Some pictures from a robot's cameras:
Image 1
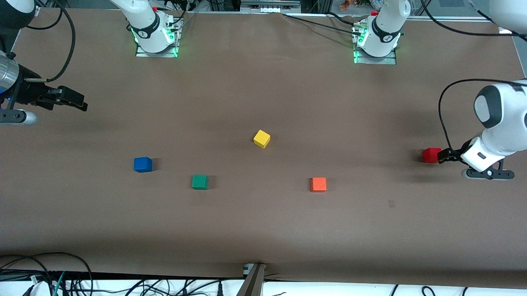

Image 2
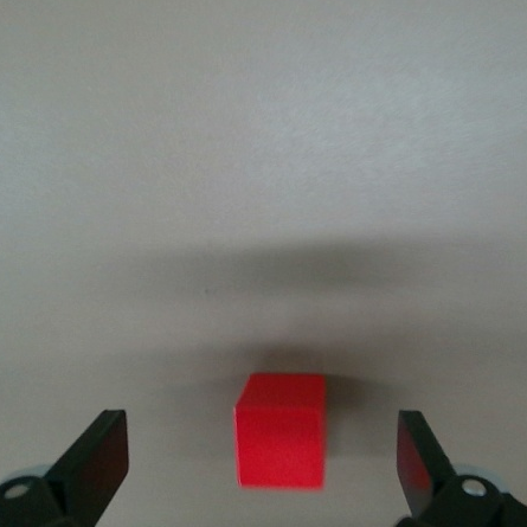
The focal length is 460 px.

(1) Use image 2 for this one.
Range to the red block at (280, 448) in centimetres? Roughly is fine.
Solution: 24 centimetres
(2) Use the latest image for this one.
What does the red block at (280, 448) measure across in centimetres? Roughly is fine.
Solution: 5 centimetres
